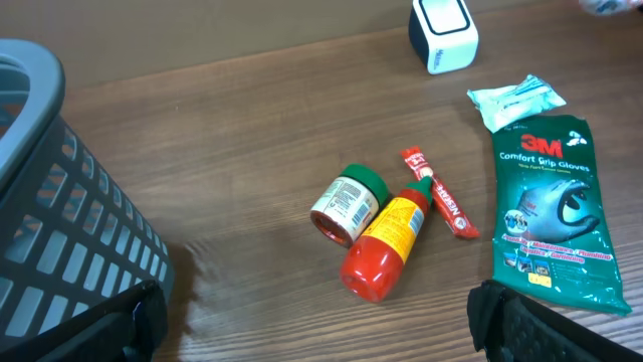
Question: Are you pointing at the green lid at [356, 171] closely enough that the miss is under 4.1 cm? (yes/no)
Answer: no

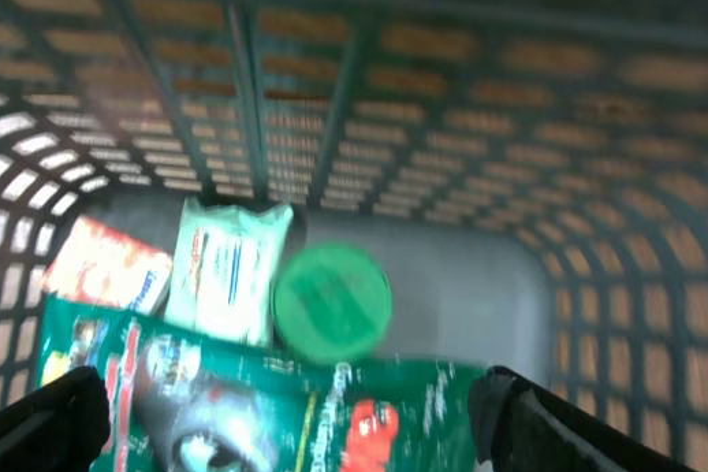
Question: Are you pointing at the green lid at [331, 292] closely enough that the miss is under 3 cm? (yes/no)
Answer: no

